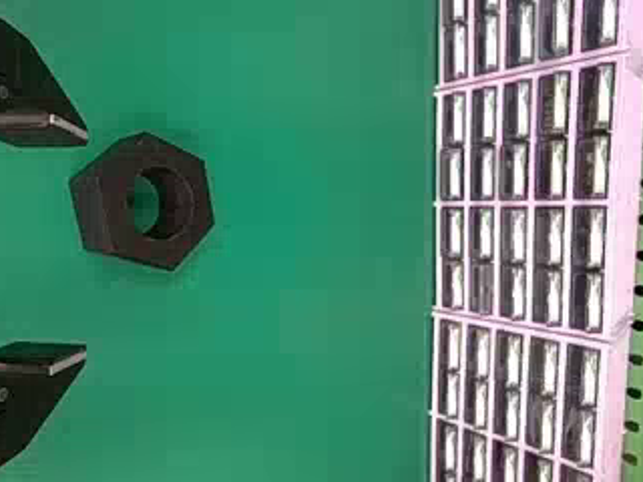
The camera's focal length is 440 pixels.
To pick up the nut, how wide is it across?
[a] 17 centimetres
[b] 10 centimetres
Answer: [b]
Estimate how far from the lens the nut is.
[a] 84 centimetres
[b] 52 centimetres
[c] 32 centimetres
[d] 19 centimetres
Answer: [c]
